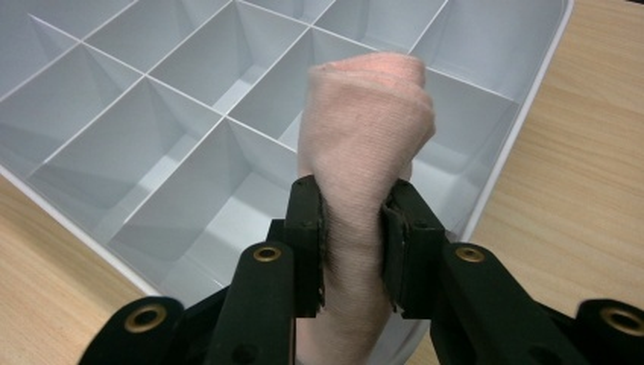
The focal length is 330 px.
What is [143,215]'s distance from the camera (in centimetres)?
14.9

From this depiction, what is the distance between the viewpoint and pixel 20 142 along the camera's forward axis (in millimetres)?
200

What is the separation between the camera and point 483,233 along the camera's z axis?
18.6cm

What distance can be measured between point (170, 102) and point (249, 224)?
0.285ft

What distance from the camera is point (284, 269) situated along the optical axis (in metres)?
0.063

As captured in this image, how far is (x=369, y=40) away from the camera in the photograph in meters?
0.266

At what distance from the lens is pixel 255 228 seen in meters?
0.196

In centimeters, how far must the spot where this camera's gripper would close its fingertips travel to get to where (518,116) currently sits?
7.7

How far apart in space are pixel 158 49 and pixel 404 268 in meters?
0.258

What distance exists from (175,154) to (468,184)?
18.6cm

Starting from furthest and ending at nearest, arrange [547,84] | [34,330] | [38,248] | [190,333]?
1. [547,84]
2. [38,248]
3. [34,330]
4. [190,333]

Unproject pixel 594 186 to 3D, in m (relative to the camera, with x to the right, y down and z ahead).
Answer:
(0.163, 0.002, 0.195)

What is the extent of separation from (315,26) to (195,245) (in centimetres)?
14.7

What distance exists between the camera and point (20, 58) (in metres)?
0.230

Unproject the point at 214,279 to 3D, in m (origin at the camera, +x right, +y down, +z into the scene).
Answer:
(-0.059, 0.053, 0.183)

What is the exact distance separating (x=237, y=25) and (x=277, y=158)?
11.8 centimetres

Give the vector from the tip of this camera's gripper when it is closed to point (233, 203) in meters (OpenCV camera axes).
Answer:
(-0.063, 0.004, 0.092)

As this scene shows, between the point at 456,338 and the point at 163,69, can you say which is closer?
the point at 456,338

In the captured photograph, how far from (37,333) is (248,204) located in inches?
5.22

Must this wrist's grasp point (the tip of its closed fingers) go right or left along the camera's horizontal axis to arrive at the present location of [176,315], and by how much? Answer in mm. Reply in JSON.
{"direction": "left", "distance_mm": 34}

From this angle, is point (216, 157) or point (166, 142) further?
point (166, 142)

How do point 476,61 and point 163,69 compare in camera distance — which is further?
point 476,61

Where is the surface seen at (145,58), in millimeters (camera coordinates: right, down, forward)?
(-131, -93, 244)

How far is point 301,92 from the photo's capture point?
0.729 ft

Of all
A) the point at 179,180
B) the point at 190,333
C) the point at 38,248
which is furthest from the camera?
the point at 38,248

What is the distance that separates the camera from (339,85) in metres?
0.082

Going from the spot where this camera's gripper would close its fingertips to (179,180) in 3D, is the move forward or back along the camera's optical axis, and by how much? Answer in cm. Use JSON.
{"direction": "forward", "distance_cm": 4.8}
